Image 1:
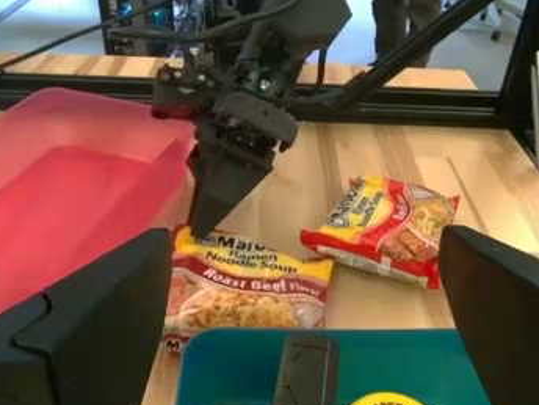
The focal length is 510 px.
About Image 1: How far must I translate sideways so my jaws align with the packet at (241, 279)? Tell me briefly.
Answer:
For the packet at (241, 279): 3.0cm to the left.
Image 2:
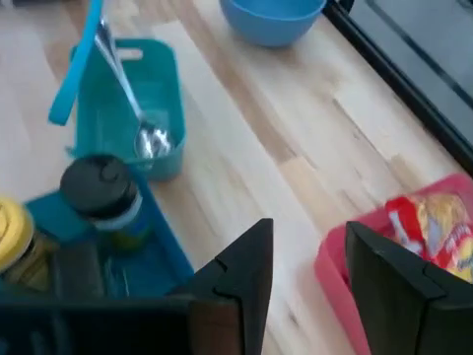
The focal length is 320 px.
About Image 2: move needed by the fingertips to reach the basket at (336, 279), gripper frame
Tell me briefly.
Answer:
Roughly 3.6cm to the right, 11.7cm down and 12.5cm forward.
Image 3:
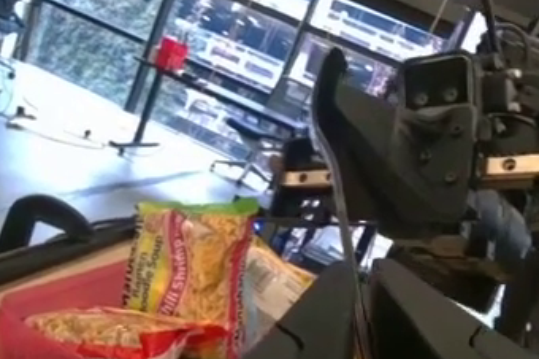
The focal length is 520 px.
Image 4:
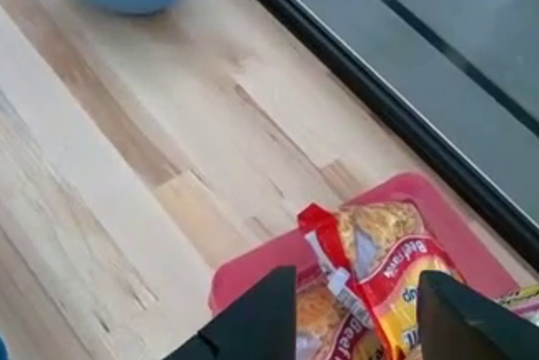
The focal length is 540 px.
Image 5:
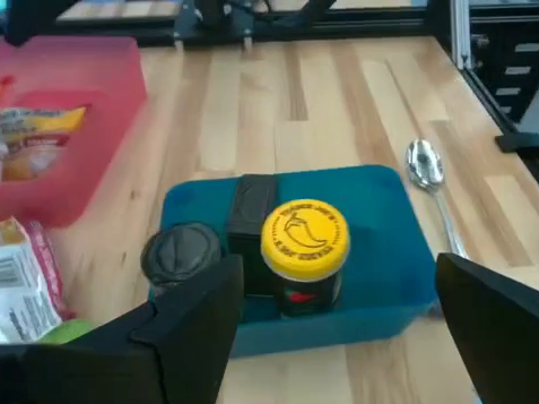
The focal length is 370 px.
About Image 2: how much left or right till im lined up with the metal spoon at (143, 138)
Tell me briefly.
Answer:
Estimate: 15.4cm to the left.
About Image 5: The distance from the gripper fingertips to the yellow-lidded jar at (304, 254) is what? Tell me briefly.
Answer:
About 8.7cm.
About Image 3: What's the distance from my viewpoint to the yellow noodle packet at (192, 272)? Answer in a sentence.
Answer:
I'd estimate 42.1cm.
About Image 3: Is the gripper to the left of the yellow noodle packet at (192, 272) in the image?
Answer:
No.
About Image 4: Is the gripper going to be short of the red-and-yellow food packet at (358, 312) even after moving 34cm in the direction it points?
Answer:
No.
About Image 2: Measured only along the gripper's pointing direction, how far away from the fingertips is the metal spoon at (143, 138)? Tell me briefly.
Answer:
23.0cm along the approach axis.
